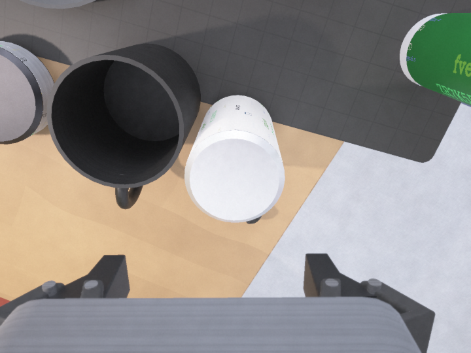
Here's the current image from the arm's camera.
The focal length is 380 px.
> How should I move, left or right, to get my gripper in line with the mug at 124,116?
My answer: left.
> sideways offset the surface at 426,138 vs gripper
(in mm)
I'd say 187 mm to the right.
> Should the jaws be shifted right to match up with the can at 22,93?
No
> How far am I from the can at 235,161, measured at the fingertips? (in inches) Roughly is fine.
approx 4 in
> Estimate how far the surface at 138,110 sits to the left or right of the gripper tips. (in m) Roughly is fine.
About 0.08 m to the left, I think.
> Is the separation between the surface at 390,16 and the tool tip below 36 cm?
Yes
